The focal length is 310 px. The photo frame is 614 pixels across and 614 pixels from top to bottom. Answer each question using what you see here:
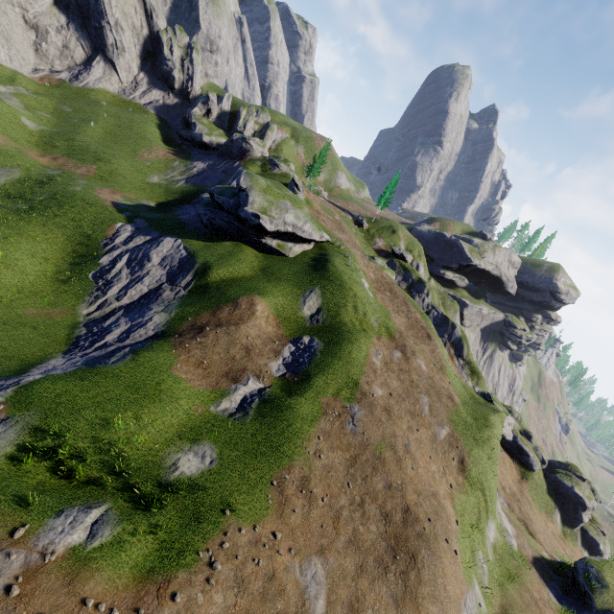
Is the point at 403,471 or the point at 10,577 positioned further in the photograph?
the point at 403,471

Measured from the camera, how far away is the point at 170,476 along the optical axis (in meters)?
15.3

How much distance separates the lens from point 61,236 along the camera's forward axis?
32.8 metres

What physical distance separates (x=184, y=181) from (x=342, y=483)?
49427mm

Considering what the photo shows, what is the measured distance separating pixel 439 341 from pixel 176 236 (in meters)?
33.0

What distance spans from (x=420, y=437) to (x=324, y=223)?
110ft

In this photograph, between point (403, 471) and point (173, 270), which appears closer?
point (403, 471)

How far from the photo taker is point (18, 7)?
166 ft

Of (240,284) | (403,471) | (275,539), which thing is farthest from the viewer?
(240,284)

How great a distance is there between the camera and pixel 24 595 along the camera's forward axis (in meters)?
9.71

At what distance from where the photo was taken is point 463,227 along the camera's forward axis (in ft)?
251

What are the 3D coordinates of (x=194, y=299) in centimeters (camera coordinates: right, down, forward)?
(-1045, -67, 2845)

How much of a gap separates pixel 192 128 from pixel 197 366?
52.9 m

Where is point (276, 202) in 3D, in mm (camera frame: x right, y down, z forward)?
(-3458, -11910, 35125)

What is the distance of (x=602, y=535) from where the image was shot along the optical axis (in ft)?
124

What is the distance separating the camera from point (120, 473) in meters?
14.9

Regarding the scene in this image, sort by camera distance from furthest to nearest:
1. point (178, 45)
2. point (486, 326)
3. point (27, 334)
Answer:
point (486, 326)
point (178, 45)
point (27, 334)

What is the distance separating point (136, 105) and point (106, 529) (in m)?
71.6

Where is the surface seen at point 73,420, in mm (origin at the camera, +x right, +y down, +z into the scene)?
(-11961, 5821, 15719)

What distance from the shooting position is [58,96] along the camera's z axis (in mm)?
52375

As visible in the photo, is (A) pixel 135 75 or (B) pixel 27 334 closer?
(B) pixel 27 334

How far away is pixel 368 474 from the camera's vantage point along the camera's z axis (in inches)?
734

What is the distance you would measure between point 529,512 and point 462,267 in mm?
44583
